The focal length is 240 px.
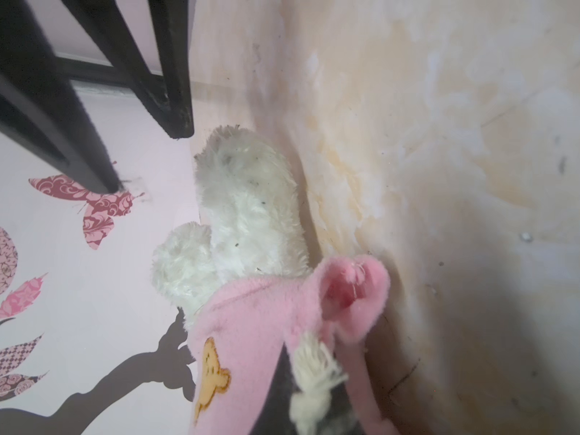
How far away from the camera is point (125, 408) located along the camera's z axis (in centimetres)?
48.2

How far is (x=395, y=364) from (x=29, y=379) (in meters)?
0.610

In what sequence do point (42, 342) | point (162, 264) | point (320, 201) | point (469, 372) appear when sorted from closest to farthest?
point (469, 372)
point (320, 201)
point (162, 264)
point (42, 342)

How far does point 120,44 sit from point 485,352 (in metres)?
0.190

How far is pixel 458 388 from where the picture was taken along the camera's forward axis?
0.317 feet

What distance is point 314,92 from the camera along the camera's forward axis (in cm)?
15.6

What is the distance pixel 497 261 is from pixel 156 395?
0.617 metres

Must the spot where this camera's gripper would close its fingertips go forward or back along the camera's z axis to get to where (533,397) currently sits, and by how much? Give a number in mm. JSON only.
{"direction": "back", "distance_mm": 20}

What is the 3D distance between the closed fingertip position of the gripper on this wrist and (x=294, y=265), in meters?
0.051

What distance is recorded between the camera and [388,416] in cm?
13.1

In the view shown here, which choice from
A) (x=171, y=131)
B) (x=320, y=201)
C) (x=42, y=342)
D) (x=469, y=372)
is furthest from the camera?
(x=42, y=342)

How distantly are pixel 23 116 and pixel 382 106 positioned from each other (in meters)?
0.135

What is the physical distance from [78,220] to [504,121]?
67.8 cm

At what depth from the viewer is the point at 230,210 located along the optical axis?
5.76 inches

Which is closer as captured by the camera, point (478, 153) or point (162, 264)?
point (478, 153)

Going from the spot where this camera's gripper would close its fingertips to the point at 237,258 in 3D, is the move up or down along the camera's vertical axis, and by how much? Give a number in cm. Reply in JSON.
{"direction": "up", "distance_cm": 2.5}

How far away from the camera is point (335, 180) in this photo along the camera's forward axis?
14.7 centimetres

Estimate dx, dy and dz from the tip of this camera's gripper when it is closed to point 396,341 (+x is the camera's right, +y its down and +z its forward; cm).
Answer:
(4.9, 1.1, 2.5)

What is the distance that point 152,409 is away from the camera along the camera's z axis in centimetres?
49.5

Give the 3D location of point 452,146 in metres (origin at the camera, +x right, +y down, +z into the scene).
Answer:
(0.062, -0.025, 0.088)

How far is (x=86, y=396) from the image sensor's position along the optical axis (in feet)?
1.531

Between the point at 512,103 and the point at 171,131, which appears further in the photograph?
the point at 171,131

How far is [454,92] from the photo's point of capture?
0.278ft

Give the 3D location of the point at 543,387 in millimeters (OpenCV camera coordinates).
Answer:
(79, 50, 73)

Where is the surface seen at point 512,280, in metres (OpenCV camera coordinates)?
(0.073, 0.019, 0.077)

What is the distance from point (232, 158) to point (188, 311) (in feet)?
0.346

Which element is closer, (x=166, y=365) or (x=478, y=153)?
(x=478, y=153)
